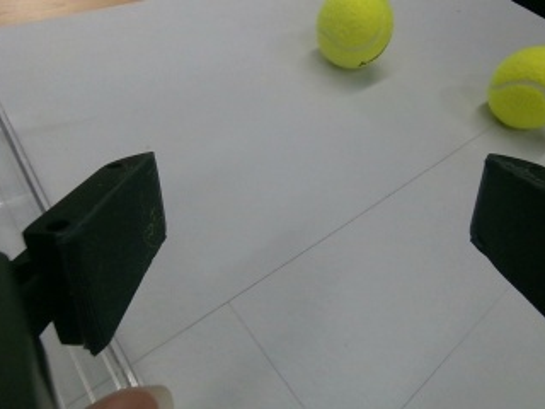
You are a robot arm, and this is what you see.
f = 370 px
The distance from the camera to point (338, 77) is 0.325 m.
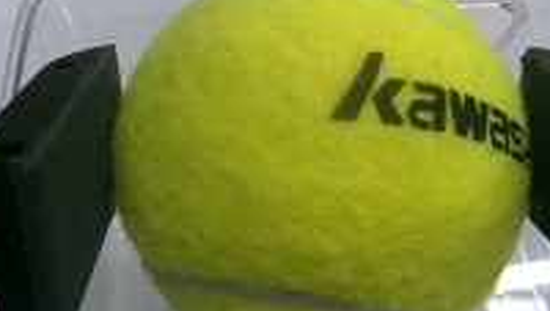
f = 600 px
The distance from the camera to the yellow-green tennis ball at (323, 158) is 0.063 m.
